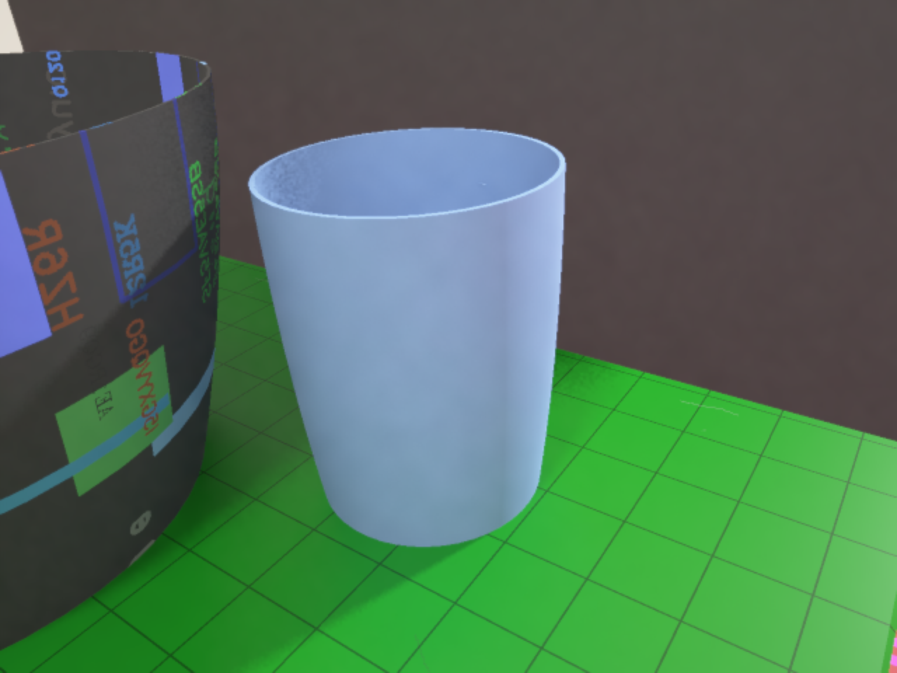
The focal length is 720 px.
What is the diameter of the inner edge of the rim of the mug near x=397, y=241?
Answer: 9.2 cm
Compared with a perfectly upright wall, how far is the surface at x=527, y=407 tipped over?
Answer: 4 deg
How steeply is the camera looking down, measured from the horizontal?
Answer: 29 deg
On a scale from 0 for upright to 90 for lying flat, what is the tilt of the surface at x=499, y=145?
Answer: 0 deg
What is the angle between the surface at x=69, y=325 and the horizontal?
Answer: 78 deg
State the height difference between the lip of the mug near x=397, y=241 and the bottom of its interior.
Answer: 10.9 cm
